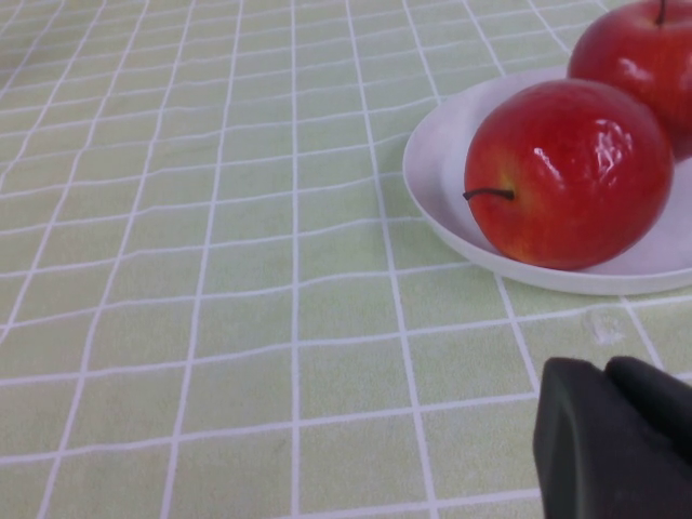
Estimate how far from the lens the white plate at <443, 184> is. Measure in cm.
About 35.9 cm.
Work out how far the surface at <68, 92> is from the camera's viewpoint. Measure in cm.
Somewhere near 53.5 cm.
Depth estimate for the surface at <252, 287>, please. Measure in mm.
About 325 mm.
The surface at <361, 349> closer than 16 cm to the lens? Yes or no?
No.
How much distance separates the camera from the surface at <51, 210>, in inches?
Looks like 15.9 in.
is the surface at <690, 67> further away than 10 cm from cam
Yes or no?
Yes.
